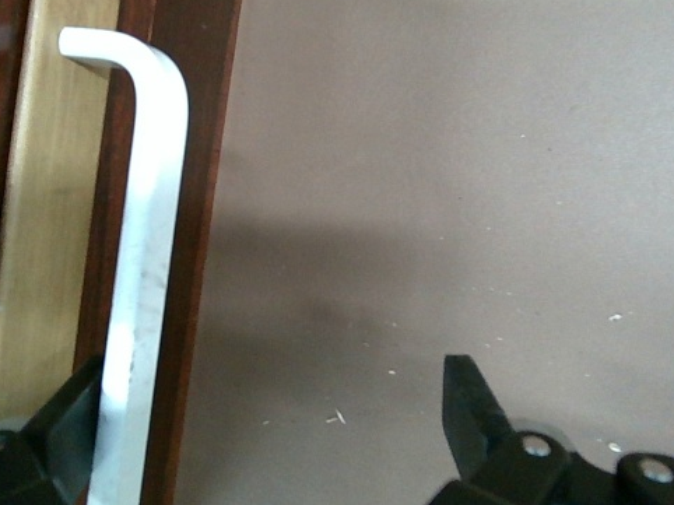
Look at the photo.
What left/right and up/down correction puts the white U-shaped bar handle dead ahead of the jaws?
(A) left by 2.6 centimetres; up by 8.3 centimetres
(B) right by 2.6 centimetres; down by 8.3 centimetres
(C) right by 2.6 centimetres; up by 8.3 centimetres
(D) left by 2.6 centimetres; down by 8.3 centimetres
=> A
